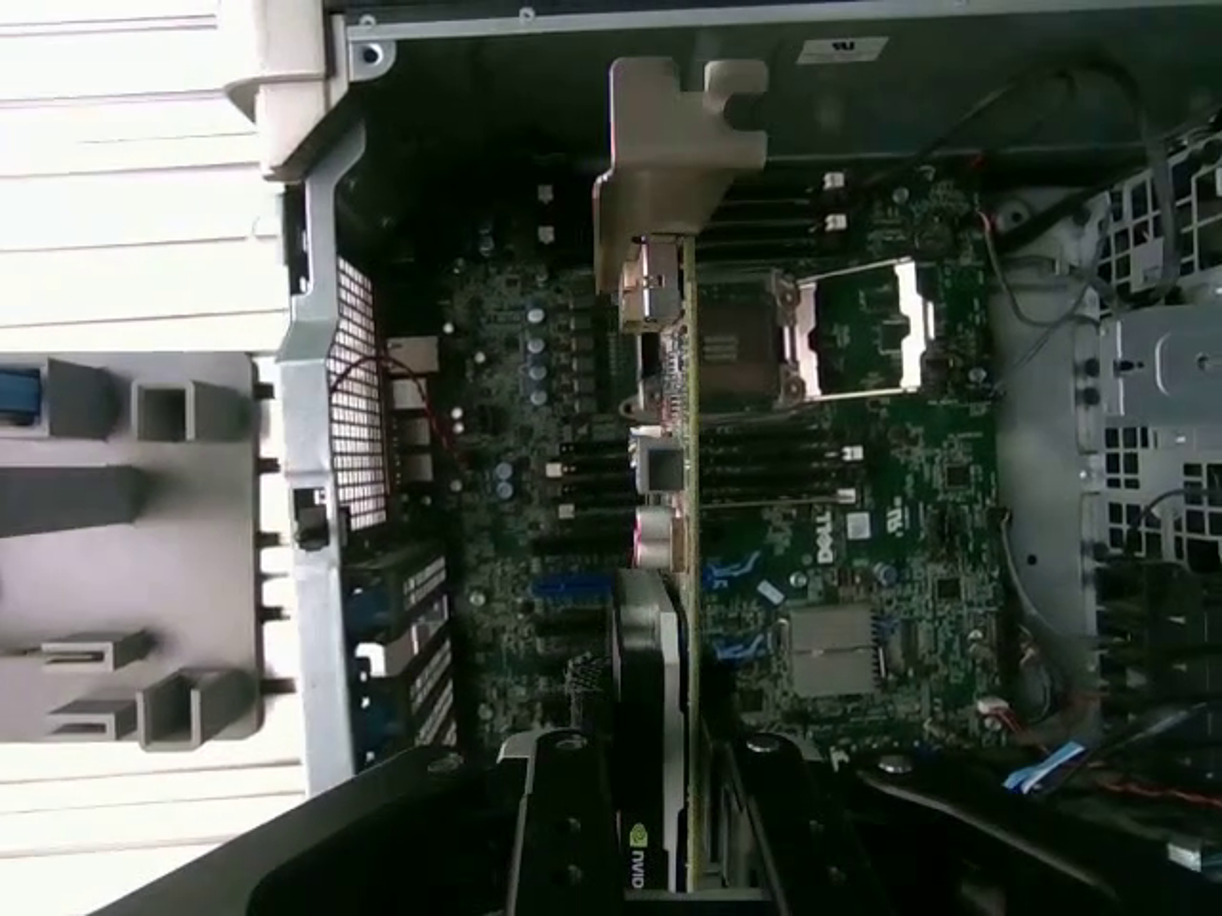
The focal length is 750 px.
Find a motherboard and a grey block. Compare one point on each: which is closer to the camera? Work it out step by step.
Motherboard: pixel (833, 395), depth ≈ 38.1 cm
Grey block: pixel (44, 500), depth ≈ 32.4 cm
Comparison: 32.4 < 38.1
Closer: grey block
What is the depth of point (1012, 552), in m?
0.402
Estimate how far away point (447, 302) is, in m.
0.383
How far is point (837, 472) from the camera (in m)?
0.383
